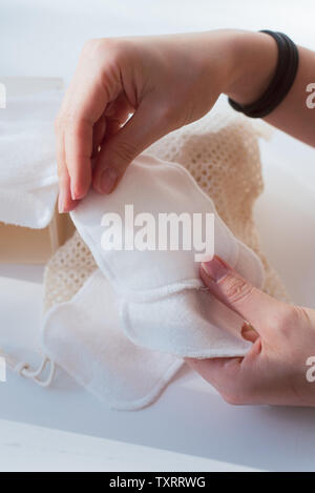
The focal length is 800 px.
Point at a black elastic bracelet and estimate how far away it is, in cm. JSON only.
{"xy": [277, 80], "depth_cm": 55.8}
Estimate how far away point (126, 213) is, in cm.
48.6
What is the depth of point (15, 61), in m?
0.712
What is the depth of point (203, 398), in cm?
51.0
